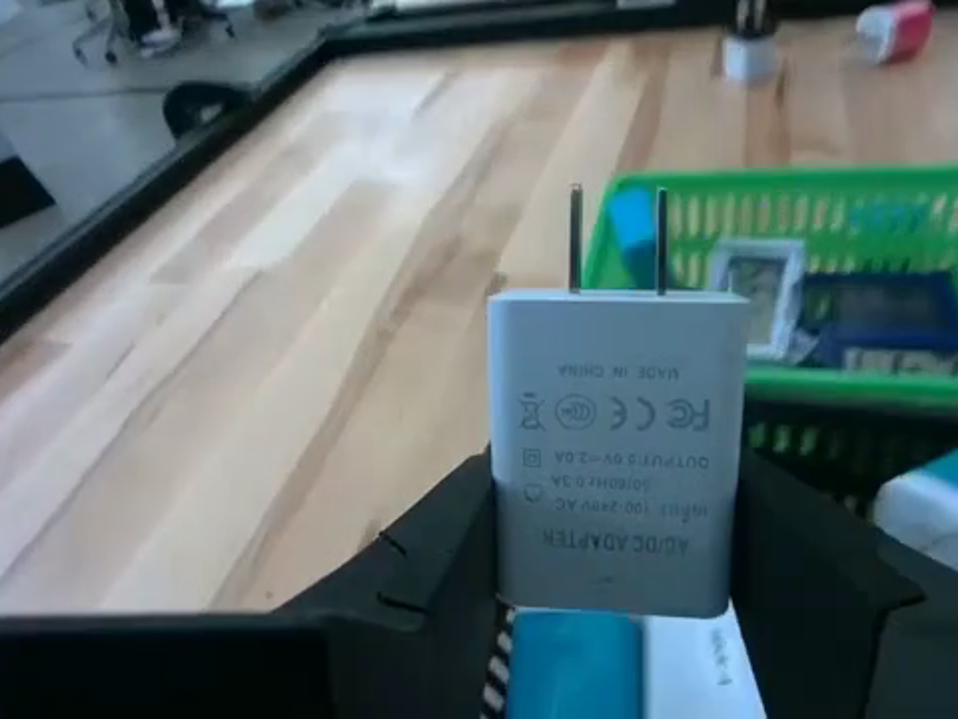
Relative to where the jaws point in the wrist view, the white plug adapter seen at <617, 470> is 0.01 meters up.
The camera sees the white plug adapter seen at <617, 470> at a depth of 0.09 meters.
